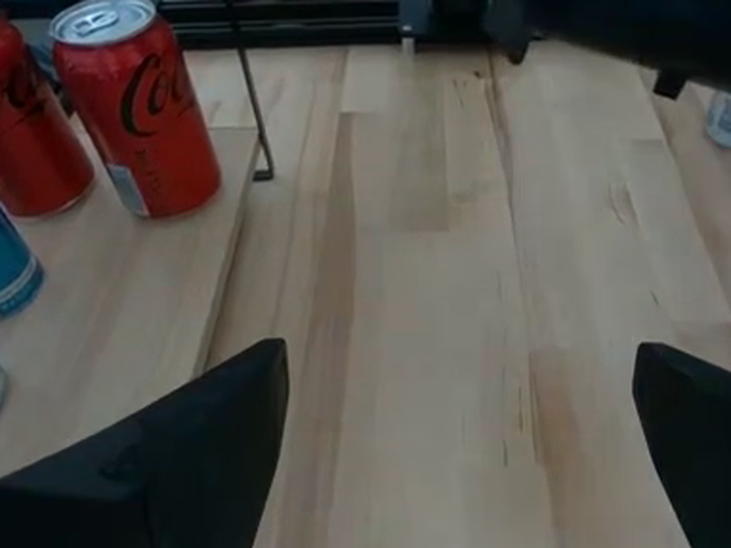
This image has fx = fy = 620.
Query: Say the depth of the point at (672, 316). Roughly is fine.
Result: About 38 cm.
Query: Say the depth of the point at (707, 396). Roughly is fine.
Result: About 8 cm.
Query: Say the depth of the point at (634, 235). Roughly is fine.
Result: About 43 cm.
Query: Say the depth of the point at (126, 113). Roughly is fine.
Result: About 35 cm.
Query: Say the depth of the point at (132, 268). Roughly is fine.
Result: About 39 cm.
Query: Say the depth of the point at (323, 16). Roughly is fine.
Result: About 66 cm.
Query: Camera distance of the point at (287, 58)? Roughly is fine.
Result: About 63 cm.
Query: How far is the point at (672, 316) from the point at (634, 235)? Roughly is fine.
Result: About 7 cm.
